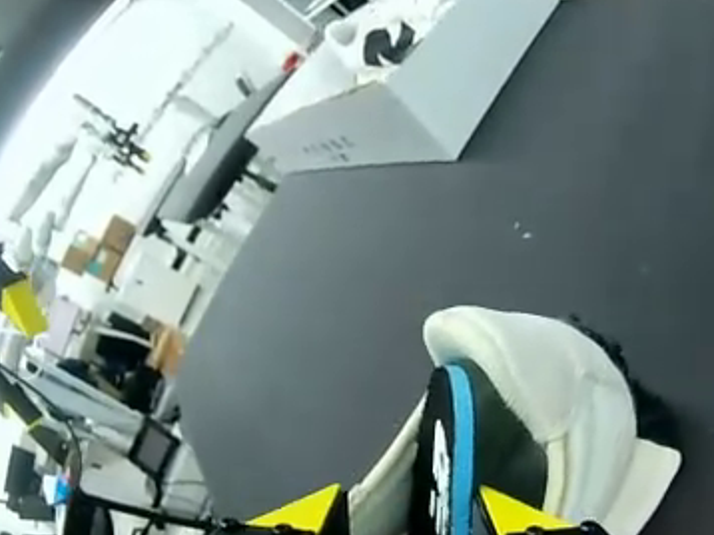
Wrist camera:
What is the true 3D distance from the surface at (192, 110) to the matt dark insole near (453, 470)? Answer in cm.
406.4
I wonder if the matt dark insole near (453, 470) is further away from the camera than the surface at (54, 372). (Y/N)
N
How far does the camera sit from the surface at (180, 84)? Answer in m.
3.407
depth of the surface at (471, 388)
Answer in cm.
10.9
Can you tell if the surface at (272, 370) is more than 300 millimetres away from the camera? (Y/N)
Y
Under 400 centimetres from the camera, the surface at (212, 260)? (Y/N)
Y
